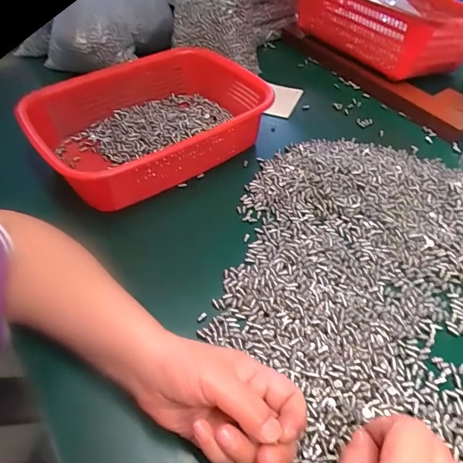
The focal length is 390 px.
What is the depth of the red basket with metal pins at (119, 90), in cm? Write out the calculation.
Endpoints: (48, 163), (261, 79)
Real size ≈ 31.0 cm
Size in pixels = √((261 - 48)² + (163 - 79)²) = 229 px
Distance = focal length · real size / size in pixels = 390 · 31.0 / 229 = 52.8 cm
